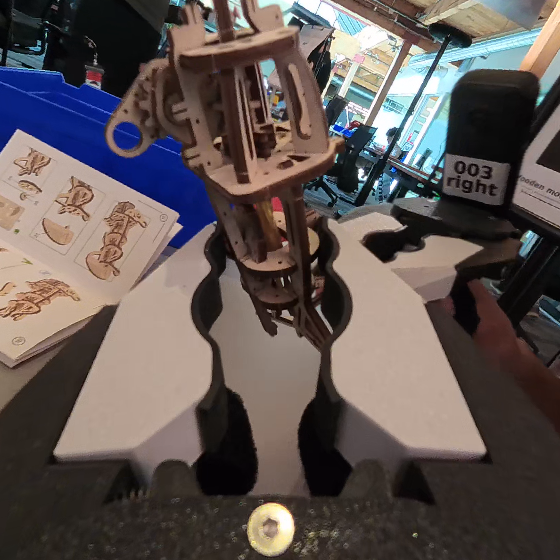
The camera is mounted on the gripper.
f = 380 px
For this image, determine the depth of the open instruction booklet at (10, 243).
Approximately 30.5 cm
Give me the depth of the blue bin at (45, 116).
Approximately 34.4 cm
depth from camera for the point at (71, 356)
Approximately 8.0 cm
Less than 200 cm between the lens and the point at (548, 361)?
No
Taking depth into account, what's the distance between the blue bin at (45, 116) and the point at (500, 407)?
Approximately 41.5 cm
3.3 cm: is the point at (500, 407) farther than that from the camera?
Yes
